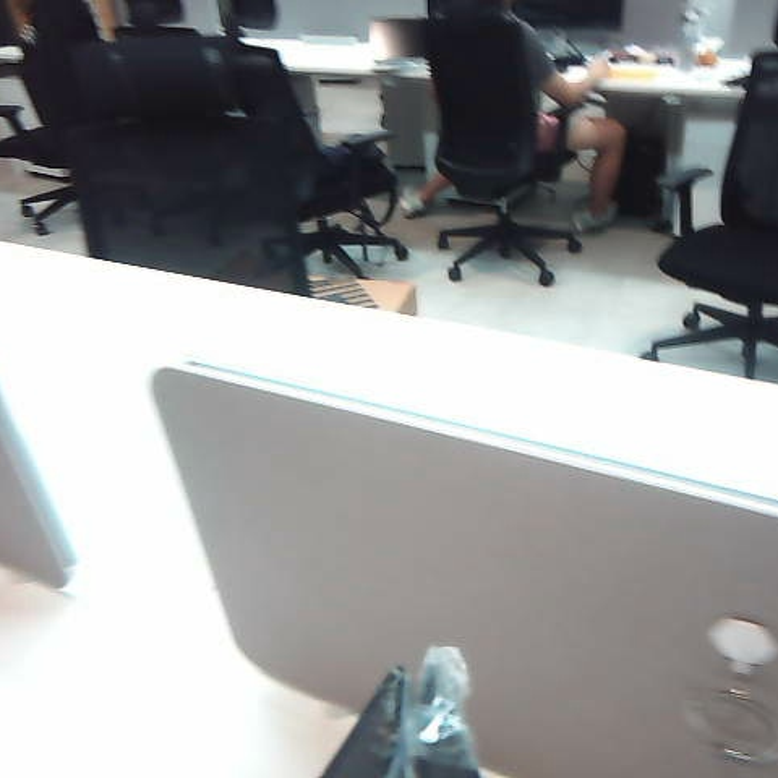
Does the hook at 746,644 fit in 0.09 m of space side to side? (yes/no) yes
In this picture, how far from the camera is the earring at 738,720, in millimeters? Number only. 448
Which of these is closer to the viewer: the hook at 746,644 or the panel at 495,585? hook
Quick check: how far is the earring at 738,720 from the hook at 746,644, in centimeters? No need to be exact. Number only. 7
